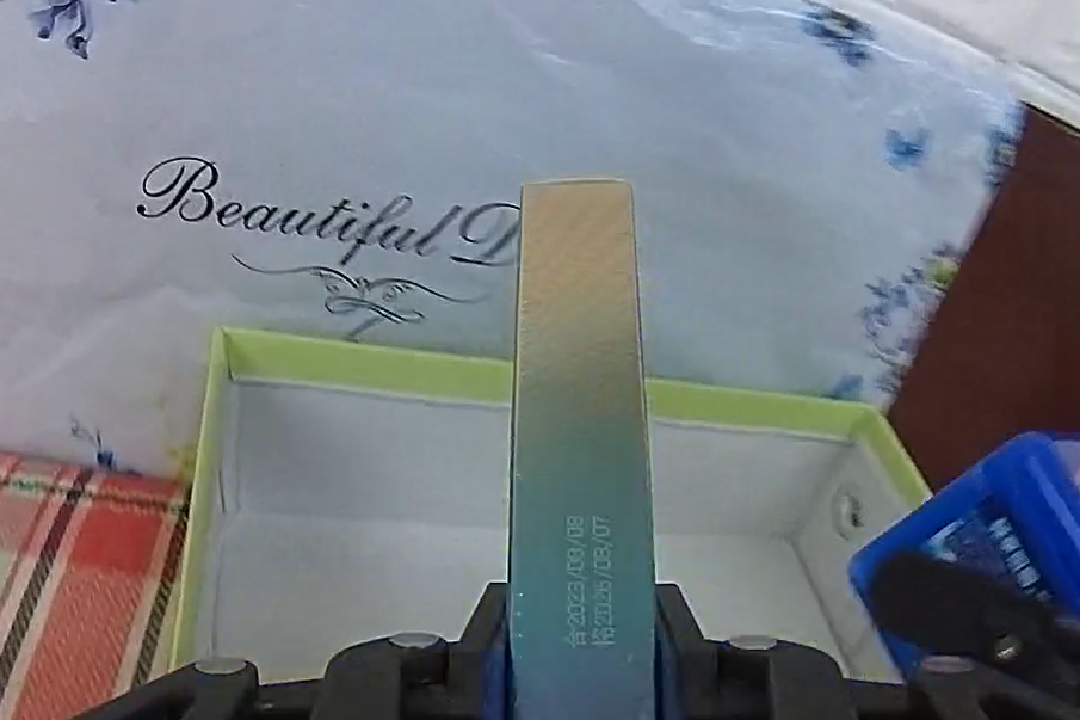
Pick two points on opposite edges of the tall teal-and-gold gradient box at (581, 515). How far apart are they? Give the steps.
True size ≈ 2.0 cm
Edge pixels: (508, 517), (652, 514)
Size in pixels = √((652 - 508)² + (517 - 514)²) = 144 px
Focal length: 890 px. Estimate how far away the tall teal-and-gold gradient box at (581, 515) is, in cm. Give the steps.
Depth = focal length × true size / size in pixels = 890 × 2.0 / 144 = 12.4 cm
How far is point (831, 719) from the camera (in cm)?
8.2
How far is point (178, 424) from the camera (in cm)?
34.9
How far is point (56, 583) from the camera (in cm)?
28.9
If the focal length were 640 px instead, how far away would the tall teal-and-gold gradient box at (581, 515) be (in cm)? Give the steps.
Depth = focal length × true size / size in pixels = 640 × 2.0 / 144 = 8.9 cm
